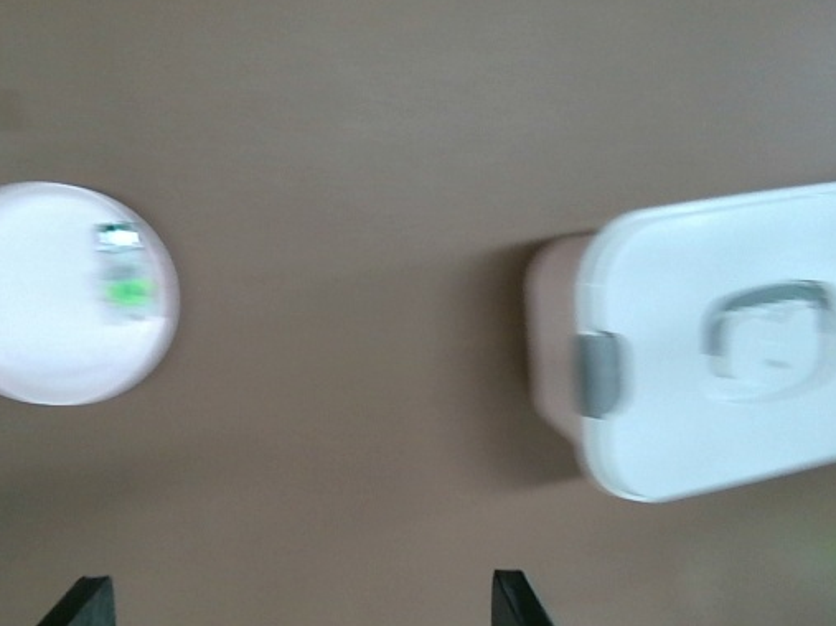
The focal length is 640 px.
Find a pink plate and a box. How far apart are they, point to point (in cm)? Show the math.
Pink plate: pixel (23, 313), depth ~ 53.6 cm
Box: pixel (724, 338), depth ~ 50.4 cm
Offset in the image plane ~ 57.3 cm
Depth offset = 53.6 - 50.4 = 3.2 cm
Total distance = sqrt(offset in the image plane**2 + depth offset**2) = sqrt(57.3**2 + 3.2**2) = 57.4 cm
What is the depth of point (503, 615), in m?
0.137
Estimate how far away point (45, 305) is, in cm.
53.9
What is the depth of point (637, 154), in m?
0.628
